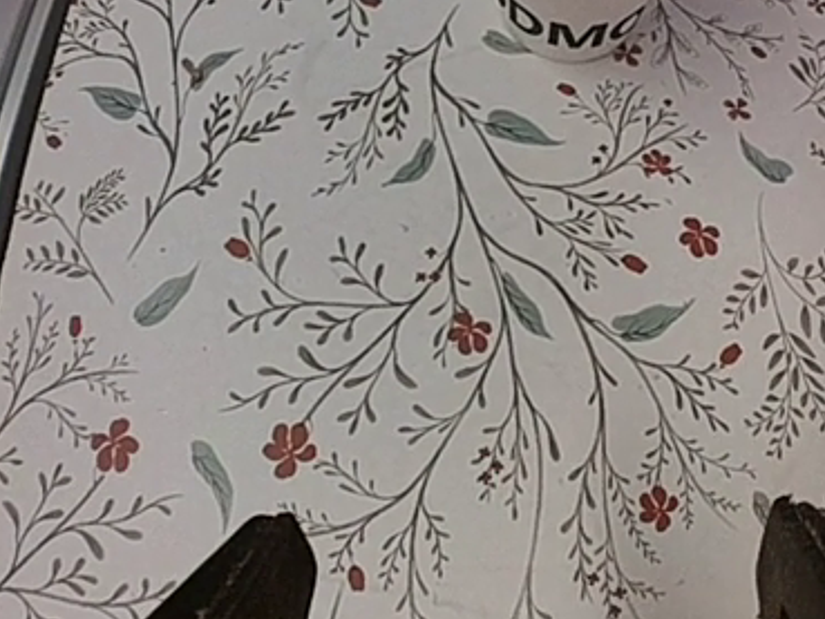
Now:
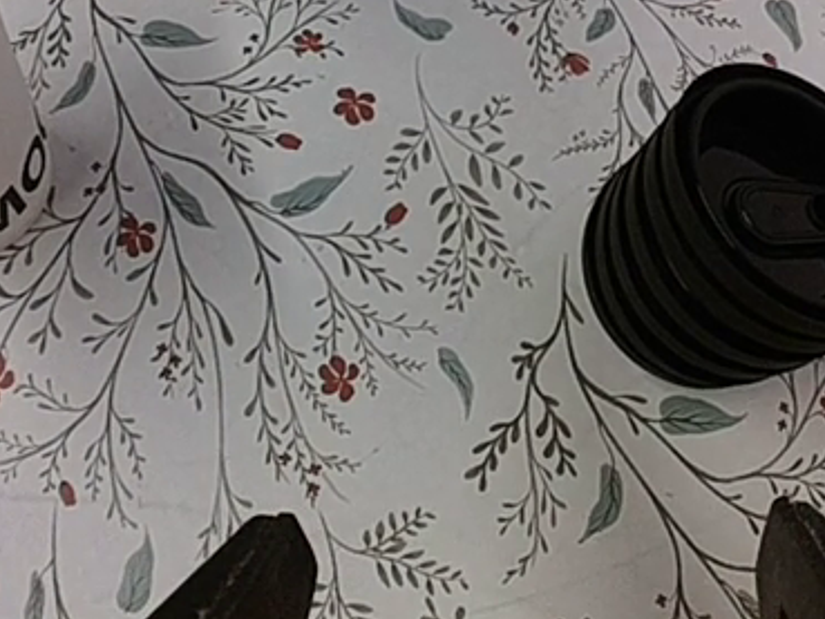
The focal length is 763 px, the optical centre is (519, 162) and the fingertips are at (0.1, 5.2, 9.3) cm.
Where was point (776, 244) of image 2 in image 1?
out of view
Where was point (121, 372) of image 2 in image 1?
[437, 468]
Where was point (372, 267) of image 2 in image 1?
[703, 403]
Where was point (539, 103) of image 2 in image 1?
out of view
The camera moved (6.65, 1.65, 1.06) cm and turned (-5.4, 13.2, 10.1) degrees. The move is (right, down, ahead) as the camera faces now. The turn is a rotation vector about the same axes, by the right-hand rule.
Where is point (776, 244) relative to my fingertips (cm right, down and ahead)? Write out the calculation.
Same point in image 1: out of view, so can't triangulate
Depth by eye ≈ 21.4 cm
Right of the camera ≈ 7.5 cm
Down from the camera ≈ 2.4 cm
Offset = (right, down, depth) − fingertips = (7.5, 2.4, 21.4) − (0.1, 5.2, 9.3) = (7.4, -2.8, 12.1) cm
Between the fingers? no
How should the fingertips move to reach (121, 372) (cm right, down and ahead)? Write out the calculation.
Same point in image 1: (437, 468)
Lens distortion: too large to triangulate
Depth by eye ≈ 22.1 cm
Right of the camera ≈ -13.1 cm
Down from the camera ≈ 6.9 cm
Offset = (right, down, depth) − fingertips = (-13.1, 6.9, 22.1) − (0.1, 5.2, 9.3) = (-13.2, 1.7, 12.8) cm
Between the fingers? no
